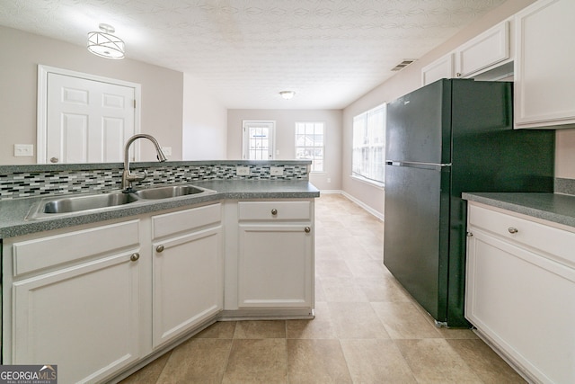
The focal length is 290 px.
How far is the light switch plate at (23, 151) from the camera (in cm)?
318.8
